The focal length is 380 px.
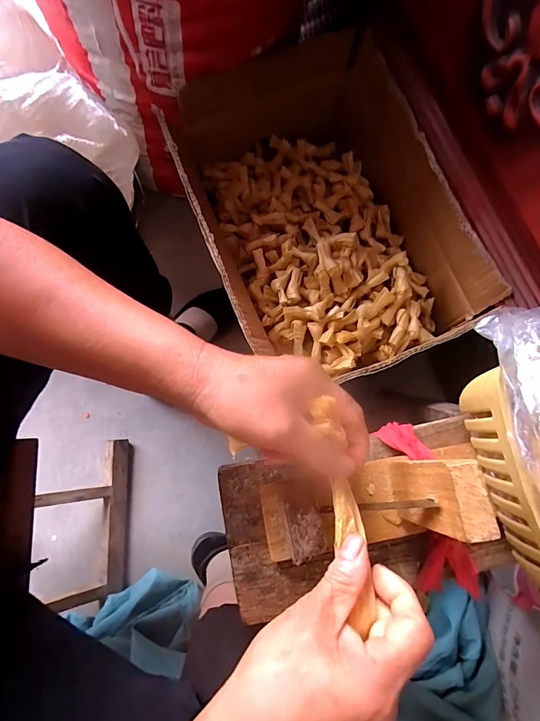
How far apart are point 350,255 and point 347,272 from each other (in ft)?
0.112

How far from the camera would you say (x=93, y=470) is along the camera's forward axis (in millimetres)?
659

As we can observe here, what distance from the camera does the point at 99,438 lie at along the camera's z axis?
678mm

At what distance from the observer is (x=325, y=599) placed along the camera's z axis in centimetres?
21.9

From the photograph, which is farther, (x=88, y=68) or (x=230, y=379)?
(x=88, y=68)

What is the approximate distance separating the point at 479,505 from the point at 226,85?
1.940 feet

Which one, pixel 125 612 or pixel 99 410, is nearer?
pixel 125 612

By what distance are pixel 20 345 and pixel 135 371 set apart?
0.081 m

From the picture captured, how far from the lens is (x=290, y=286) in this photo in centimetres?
53.1

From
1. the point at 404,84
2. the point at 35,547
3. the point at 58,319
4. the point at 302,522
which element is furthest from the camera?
the point at 35,547

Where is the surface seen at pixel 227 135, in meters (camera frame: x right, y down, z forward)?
(-0.070, -0.367, 0.615)

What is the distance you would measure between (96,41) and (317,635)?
66.1 centimetres

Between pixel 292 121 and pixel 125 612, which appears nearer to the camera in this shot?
pixel 125 612

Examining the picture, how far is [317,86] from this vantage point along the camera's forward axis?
0.585 m

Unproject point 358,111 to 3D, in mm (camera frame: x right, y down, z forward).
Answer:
(141, -395, 598)

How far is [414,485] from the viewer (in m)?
0.261

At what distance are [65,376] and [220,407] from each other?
22.83 inches

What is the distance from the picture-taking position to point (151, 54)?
468 mm

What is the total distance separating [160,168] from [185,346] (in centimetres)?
59.8

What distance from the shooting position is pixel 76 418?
26.99 inches

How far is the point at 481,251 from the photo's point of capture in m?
0.464

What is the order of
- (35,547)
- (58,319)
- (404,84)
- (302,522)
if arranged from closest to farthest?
1. (58,319)
2. (302,522)
3. (404,84)
4. (35,547)

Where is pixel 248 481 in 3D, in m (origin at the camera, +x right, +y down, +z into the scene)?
(-0.018, 0.103, 0.322)
